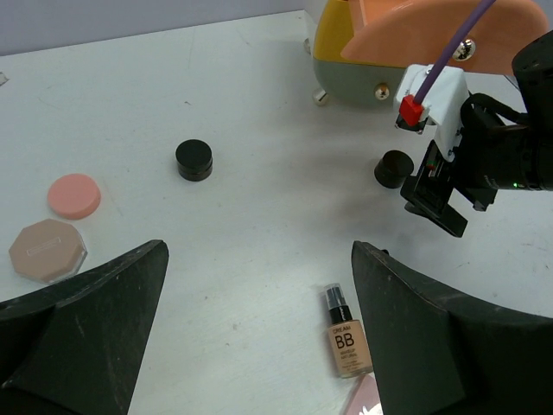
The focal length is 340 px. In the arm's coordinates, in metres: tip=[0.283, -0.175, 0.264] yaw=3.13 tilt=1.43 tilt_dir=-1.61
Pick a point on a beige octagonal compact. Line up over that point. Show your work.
Beige octagonal compact: at (47, 249)
Where the gripper would land: (230, 344)
Error right in the image ≈ -0.196 m
Error up in the image ≈ 0.083 m
Image right, in the arm's axes = (cos(yaw), sin(yaw)) = (cos(3.13), sin(3.13)) = (-1.000, 0.012)
Image up, in the arm's axes = (-sin(yaw), cos(yaw)) = (-0.012, -1.000)
Move = error right × image right + error up × image up = -0.196 × (-1.000, 0.012) + 0.083 × (-0.012, -1.000) = (0.195, -0.085) m
Target = tip + move = (0.283, -0.175) + (0.195, -0.085) = (0.478, -0.260) m
Distance to move = √(0.195² + (-0.085)²) = 0.213 m
Lined up to begin with (within 0.02 m)? 0.213 ≥ 0.02, so no
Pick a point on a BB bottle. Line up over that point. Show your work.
BB bottle: at (346, 339)
Where the gripper would land: (230, 344)
Error right in the image ≈ 0.117 m
Error up in the image ≈ 0.002 m
Image right, in the arm's axes = (cos(yaw), sin(yaw)) = (cos(3.13), sin(3.13)) = (-1.000, 0.012)
Image up, in the arm's axes = (-sin(yaw), cos(yaw)) = (-0.012, -1.000)
Move = error right × image right + error up × image up = 0.117 × (-1.000, 0.012) + 0.002 × (-0.012, -1.000) = (-0.117, -0.001) m
Target = tip + move = (0.283, -0.175) + (-0.117, -0.001) = (0.166, -0.176) m
Distance to move = √((-0.117)² + (-0.001)²) = 0.117 m
Lined up to begin with (within 0.02 m)? 0.117 ≥ 0.02, so no
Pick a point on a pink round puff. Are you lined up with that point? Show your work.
Pink round puff: at (74, 195)
Where the gripper would land: (230, 344)
Error right in the image ≈ -0.193 m
Error up in the image ≈ 0.156 m
Image right, in the arm's axes = (cos(yaw), sin(yaw)) = (cos(3.13), sin(3.13)) = (-1.000, 0.012)
Image up, in the arm's axes = (-sin(yaw), cos(yaw)) = (-0.012, -1.000)
Move = error right × image right + error up × image up = -0.193 × (-1.000, 0.012) + 0.156 × (-0.012, -1.000) = (0.191, -0.158) m
Target = tip + move = (0.283, -0.175) + (0.191, -0.158) = (0.474, -0.333) m
Distance to move = √(0.191² + (-0.158)²) = 0.248 m
Lined up (within 0.02 m)? 0.248 ≥ 0.02, so no
